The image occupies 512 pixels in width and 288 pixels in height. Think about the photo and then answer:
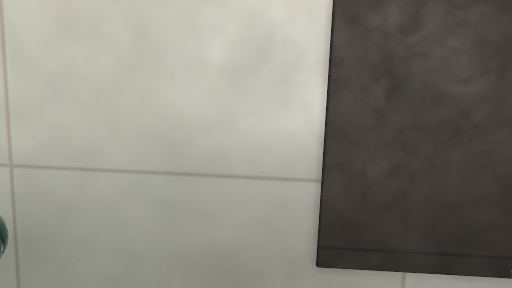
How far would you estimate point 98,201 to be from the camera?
0.549 meters

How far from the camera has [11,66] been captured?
20.67 inches

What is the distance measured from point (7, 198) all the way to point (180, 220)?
20.2 cm

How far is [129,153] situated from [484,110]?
38.2cm

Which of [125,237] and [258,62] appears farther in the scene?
[125,237]

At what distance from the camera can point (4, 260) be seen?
56.9cm

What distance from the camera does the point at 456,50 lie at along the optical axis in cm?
49.1

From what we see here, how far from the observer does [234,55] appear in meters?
0.510

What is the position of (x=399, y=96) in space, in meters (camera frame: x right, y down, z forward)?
(0.150, -0.050, 0.503)

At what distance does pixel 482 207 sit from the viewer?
520mm

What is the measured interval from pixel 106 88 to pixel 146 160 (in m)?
0.089

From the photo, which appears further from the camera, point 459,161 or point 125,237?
point 125,237

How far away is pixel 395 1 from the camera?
48.5 centimetres

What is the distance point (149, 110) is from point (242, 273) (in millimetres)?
214

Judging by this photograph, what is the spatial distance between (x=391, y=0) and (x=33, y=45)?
380 mm

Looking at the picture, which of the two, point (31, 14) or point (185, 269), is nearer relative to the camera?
point (31, 14)

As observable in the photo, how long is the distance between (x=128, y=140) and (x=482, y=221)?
0.397m

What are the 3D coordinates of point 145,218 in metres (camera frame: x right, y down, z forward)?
(-0.126, 0.085, 0.550)

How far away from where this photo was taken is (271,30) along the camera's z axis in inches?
19.81

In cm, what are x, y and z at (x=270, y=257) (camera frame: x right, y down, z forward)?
(1.7, 13.0, 55.1)

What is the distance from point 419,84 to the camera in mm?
499
